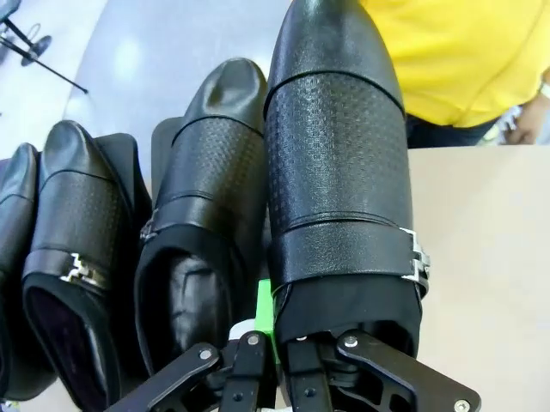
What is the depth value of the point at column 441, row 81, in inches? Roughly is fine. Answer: Approx. 15in
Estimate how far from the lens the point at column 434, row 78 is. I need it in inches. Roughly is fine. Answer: Approx. 15in
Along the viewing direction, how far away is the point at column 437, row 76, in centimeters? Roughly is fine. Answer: Approx. 38cm
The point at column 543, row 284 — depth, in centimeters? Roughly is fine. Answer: Approx. 31cm
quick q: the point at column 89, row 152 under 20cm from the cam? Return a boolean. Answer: False
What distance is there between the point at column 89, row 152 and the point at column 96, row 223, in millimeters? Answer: Approx. 73mm
